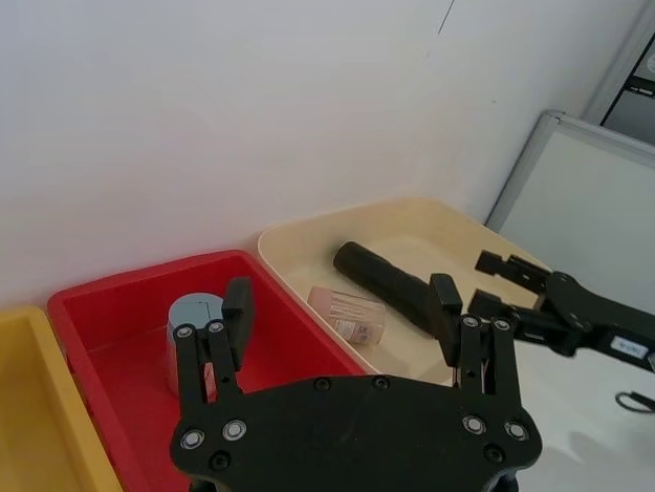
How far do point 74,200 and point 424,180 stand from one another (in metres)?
0.48

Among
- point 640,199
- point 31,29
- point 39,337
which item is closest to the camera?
point 31,29

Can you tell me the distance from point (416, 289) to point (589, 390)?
0.25m

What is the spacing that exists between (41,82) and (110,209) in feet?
0.35

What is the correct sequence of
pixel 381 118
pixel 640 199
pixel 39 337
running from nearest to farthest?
1. pixel 39 337
2. pixel 381 118
3. pixel 640 199

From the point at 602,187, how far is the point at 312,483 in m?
0.86

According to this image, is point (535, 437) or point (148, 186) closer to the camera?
point (535, 437)

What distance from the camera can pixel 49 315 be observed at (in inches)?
12.62

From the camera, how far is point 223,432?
0.10 m

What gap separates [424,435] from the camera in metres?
0.10

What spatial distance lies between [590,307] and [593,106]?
0.79m

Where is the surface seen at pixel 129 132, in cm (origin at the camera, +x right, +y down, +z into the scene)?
(-14.9, -8.5, 31.0)

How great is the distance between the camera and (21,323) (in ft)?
1.02

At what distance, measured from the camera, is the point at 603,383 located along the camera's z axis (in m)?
0.52

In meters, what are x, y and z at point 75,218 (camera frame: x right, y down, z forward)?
(-0.195, -0.021, 0.318)

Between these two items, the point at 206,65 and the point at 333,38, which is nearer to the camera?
the point at 206,65

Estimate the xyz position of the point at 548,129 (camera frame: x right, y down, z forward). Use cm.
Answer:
(42.4, -22.3, 78.5)

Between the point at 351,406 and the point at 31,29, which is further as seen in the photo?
the point at 31,29

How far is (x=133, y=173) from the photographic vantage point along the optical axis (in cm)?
33.0

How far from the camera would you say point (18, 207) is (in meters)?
0.28

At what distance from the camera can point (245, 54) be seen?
0.34 metres

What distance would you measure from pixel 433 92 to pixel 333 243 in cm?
23.5

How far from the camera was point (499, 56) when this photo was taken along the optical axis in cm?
57.2
